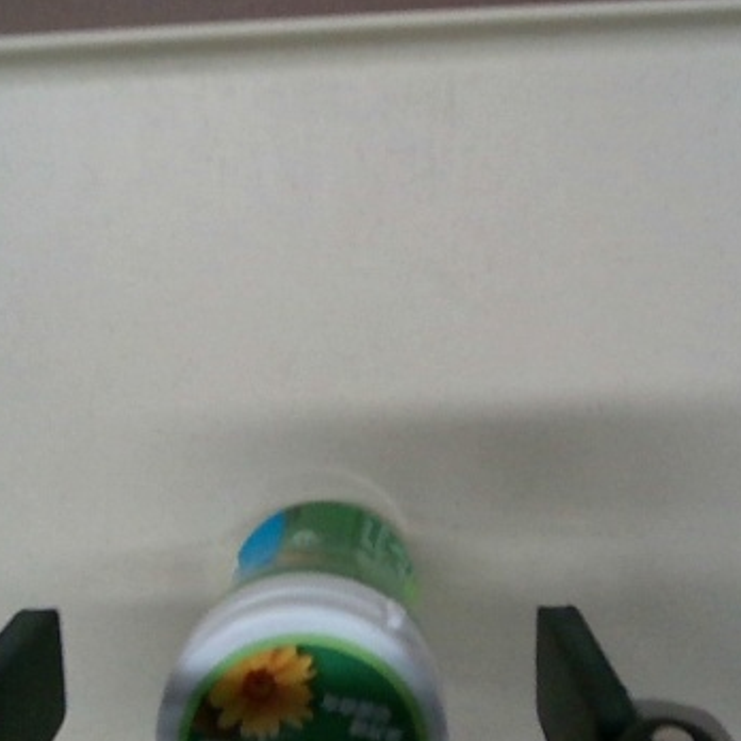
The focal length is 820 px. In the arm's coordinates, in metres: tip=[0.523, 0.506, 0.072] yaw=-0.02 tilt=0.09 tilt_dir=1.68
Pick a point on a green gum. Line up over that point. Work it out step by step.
Green gum: at (303, 684)
Where the gripper would land: (303, 615)
Error right in the image ≈ 0.000 m
Error up in the image ≈ -0.010 m
Image right, in the arm's axes = (cos(yaw), sin(yaw)) = (cos(-0.02), sin(-0.02)) = (1.000, -0.020)
Image up, in the arm's axes = (-sin(yaw), cos(yaw)) = (0.020, 1.000)
Move = error right · image right + error up · image up = 0.000 · (1.000, -0.020) + (-0.010) · (0.020, 1.000) = (0.000, -0.010) m
Target = tip + move = (0.523, 0.506) + (0.000, -0.010) = (0.523, 0.496) m
Distance to move = √(0.000² + (-0.010)²) = 0.010 m
Already lined up (within 0.02 m)? 0.010 < 0.02, so yes
